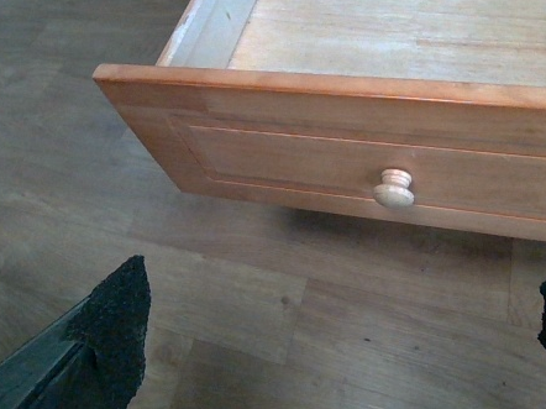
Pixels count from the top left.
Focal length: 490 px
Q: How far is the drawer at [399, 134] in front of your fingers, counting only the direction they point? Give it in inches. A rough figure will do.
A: 6 inches
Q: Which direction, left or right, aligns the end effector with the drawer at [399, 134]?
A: right
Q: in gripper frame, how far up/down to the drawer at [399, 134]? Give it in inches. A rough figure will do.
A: down 2 inches
